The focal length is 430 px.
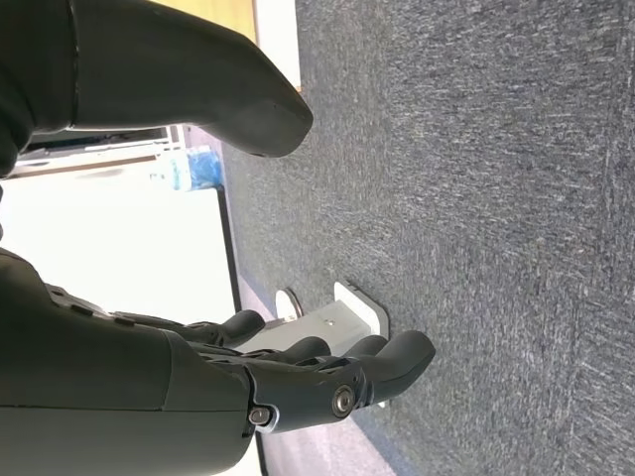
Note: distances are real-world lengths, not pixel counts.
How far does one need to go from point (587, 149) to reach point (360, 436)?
1.55 meters

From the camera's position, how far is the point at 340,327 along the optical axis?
5.007ft

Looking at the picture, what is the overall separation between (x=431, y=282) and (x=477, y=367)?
244mm

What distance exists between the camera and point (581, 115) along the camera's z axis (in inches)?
27.88

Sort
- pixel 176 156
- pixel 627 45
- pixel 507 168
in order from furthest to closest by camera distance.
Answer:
1. pixel 176 156
2. pixel 507 168
3. pixel 627 45

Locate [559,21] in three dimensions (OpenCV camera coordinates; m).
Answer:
(0.396, -0.356, 0.713)

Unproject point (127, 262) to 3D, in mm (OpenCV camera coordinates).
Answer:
(-1594, 204, 3515)

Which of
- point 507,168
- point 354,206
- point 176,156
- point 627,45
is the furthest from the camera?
point 176,156

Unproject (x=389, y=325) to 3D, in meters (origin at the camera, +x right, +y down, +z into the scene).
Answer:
(0.237, 0.292, 1.422)

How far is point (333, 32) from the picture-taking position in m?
1.38

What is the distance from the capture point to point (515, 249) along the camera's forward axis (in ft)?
2.91

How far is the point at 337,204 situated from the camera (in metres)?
1.59

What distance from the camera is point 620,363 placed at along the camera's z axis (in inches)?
28.67

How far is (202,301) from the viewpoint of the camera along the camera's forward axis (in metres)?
3.63

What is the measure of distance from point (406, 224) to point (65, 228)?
322.0 cm

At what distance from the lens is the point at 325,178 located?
163.7 centimetres

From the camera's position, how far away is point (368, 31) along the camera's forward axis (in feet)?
3.97

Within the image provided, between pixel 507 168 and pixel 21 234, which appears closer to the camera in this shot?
pixel 507 168

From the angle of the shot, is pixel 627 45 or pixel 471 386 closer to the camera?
pixel 627 45

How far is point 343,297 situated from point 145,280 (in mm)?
2466

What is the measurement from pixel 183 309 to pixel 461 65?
321.9cm

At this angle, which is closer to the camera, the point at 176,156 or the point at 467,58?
the point at 467,58

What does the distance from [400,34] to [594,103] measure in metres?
0.55
